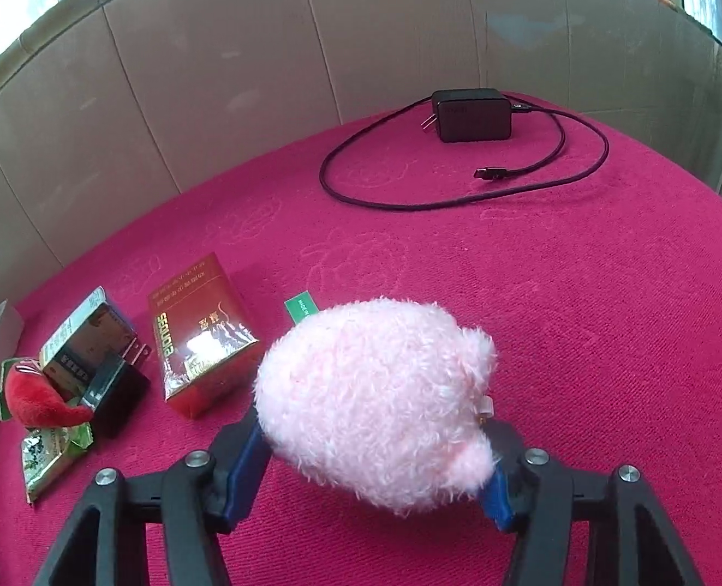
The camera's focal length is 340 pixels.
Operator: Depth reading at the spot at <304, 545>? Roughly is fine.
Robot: About 94 mm
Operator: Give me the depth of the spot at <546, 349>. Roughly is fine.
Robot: About 127 mm
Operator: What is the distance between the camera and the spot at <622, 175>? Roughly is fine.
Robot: About 198 mm
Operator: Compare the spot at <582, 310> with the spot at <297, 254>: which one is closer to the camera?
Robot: The spot at <582, 310>
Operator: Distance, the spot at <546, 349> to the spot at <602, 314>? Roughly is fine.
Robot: About 39 mm
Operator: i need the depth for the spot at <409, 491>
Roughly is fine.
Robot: About 71 mm
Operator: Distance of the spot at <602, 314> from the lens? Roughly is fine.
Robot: About 130 mm
